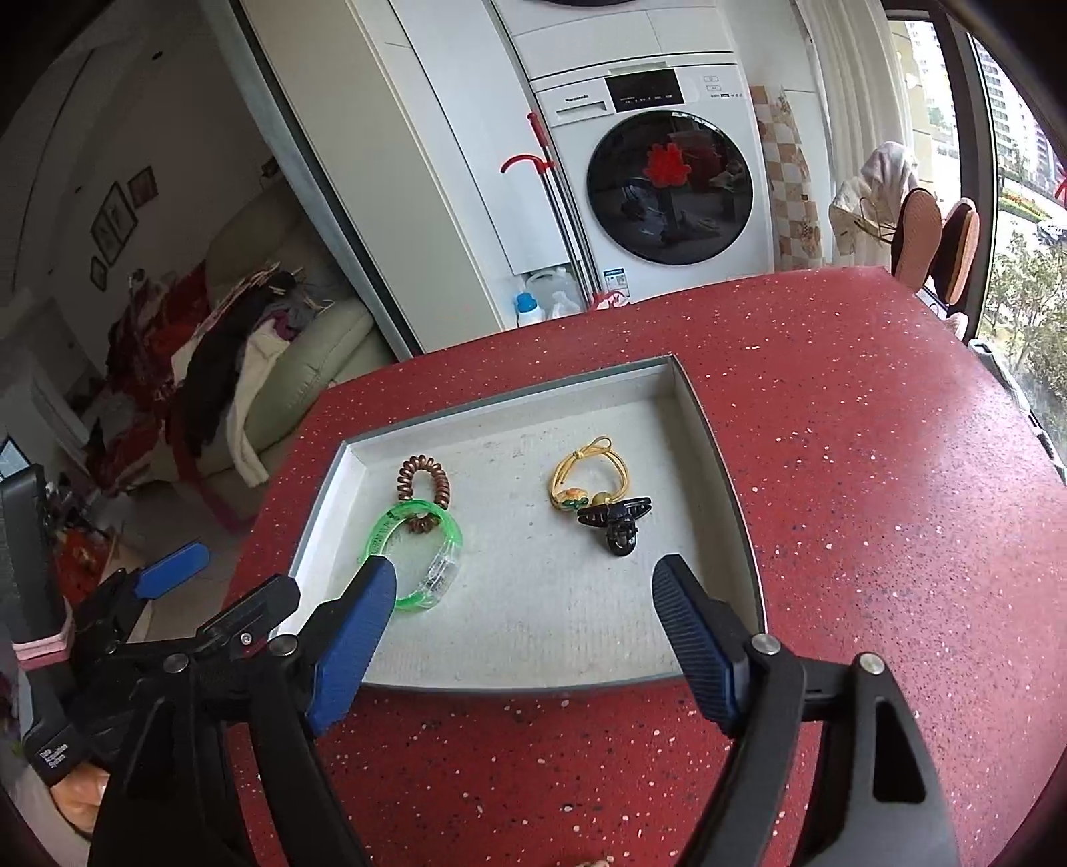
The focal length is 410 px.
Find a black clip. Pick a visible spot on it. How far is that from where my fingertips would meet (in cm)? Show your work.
Where the fingertips would meet: at (525, 568), depth ~ 12.9 cm
Black clip: at (620, 516), depth ~ 22.0 cm
Ahead = object depth - fingertip depth = 22.0 - 12.9 = 9.1 cm
Right of the fingertips ~ 5.3 cm
Down from the fingertips ~ -0.3 cm
Distance = sqrt(ahead**2 + right**2 + down**2) = sqrt(9.1**2 + 5.3**2 + (-0.3)**2) = 10.5 cm
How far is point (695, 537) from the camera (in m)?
0.21
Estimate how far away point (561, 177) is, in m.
0.87
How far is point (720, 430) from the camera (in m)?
0.26
